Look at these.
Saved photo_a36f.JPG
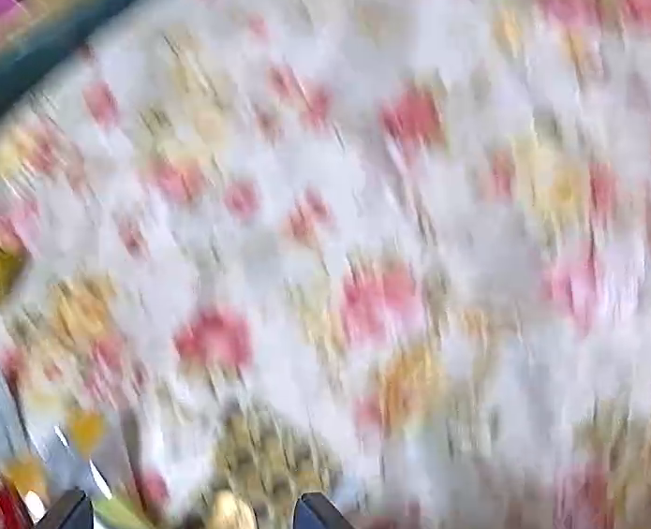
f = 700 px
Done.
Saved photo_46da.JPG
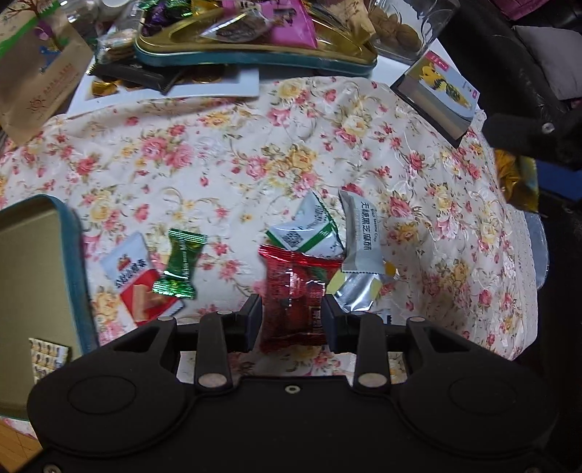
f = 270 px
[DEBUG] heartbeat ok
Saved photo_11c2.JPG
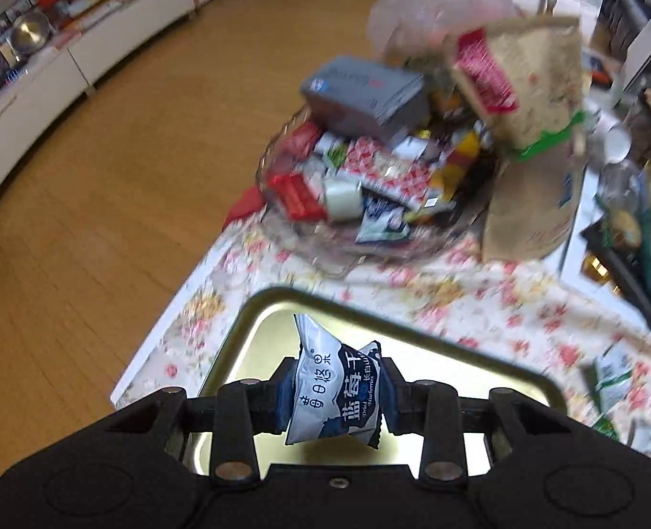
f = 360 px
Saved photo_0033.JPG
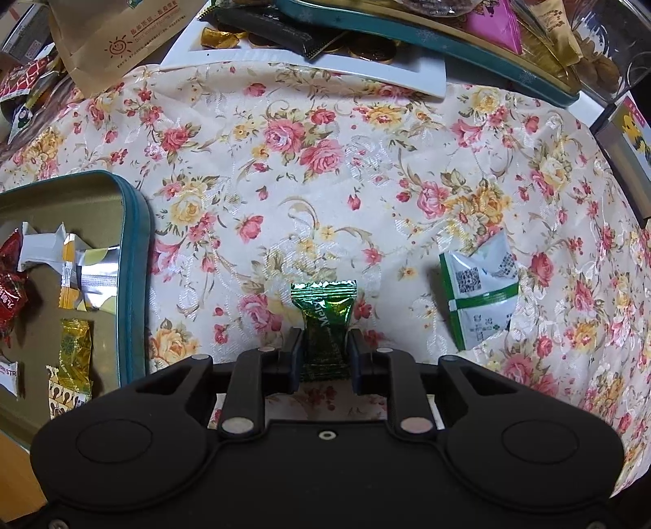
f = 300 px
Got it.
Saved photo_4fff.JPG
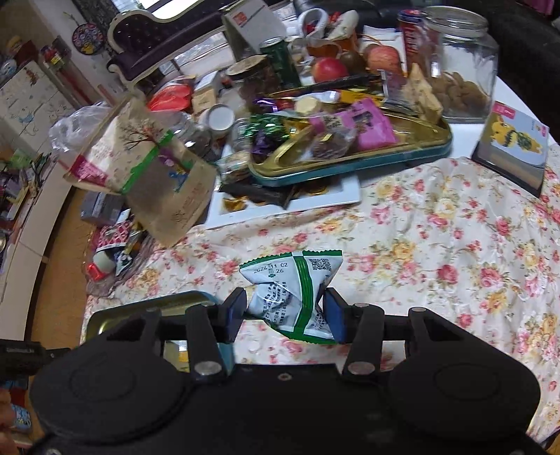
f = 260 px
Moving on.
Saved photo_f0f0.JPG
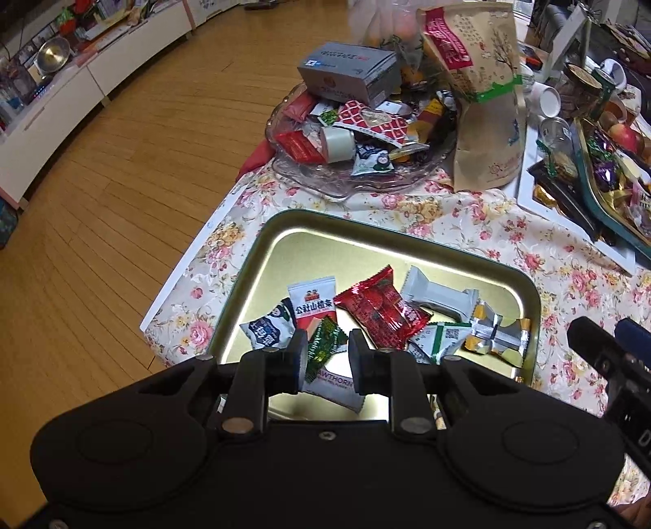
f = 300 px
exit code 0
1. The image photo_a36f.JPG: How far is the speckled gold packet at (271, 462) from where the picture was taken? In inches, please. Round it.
The speckled gold packet at (271, 462) sits about 8 inches away.
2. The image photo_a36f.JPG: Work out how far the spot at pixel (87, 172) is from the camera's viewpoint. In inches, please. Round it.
Its depth is about 11 inches.
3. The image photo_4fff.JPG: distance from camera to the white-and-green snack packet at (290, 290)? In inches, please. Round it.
It's about 5 inches away.
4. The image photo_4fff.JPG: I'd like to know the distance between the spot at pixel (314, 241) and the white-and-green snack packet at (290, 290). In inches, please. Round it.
The distance is about 8 inches.
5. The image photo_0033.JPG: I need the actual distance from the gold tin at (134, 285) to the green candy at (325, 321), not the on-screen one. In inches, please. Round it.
That's roughly 4 inches.
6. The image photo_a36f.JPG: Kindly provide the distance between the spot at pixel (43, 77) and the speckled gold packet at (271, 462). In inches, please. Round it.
8 inches
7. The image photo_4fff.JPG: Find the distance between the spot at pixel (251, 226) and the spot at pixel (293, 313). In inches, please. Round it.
About 9 inches apart.
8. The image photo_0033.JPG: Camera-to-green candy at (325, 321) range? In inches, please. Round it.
That's 6 inches.
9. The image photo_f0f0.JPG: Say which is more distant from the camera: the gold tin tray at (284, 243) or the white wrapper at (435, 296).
It would be the gold tin tray.
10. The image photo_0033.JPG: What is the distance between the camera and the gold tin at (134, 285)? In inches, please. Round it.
I'd say 6 inches.
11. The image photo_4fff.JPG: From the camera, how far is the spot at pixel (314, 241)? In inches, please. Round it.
Roughly 13 inches.
